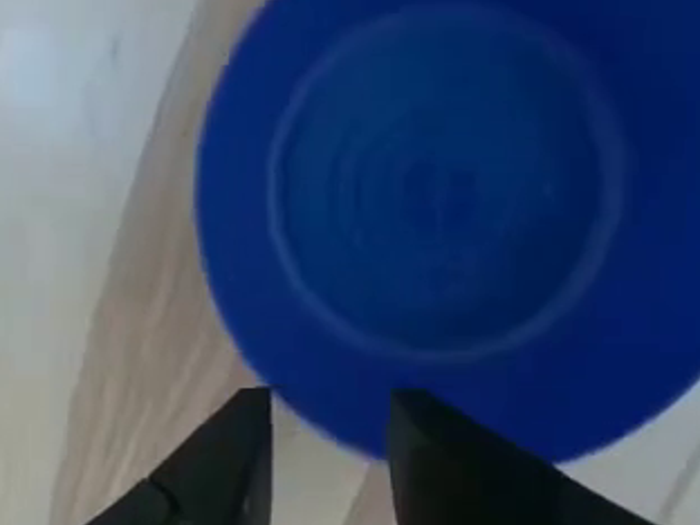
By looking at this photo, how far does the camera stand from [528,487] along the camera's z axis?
74 mm

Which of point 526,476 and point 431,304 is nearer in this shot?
point 526,476

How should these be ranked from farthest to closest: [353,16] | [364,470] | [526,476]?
[364,470]
[353,16]
[526,476]

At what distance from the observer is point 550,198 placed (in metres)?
0.205

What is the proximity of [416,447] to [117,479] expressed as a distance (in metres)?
0.145

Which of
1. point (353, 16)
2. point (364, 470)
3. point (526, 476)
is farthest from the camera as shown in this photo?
point (364, 470)

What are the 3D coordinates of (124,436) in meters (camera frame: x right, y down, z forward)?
(-0.066, 0.051, 0.205)

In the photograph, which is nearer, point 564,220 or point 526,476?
point 526,476

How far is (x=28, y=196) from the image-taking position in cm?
19.3

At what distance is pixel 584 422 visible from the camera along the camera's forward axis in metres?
0.196

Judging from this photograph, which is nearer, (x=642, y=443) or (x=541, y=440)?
(x=541, y=440)

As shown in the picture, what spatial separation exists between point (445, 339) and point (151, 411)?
0.087 meters

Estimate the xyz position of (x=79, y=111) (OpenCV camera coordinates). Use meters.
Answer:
(-0.073, -0.041, 0.192)

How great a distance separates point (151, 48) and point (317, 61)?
0.147 ft

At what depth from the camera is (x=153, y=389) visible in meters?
0.204

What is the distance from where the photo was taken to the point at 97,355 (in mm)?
201

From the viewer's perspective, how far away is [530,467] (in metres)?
0.079

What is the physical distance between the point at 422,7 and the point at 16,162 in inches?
4.53

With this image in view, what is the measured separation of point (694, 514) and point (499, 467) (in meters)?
0.184

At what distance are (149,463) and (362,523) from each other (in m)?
0.067

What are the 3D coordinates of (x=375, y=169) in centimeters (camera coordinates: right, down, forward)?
(0.6, -2.5, 20.1)

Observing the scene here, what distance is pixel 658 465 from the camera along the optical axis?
0.226 m

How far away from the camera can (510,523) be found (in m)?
0.067
